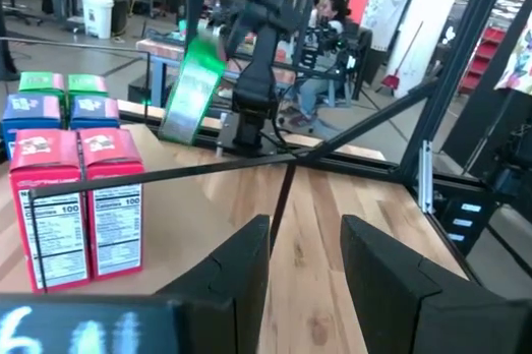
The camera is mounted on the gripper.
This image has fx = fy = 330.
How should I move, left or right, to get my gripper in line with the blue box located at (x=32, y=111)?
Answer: left
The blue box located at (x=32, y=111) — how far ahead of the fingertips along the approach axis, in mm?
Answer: 197 millimetres
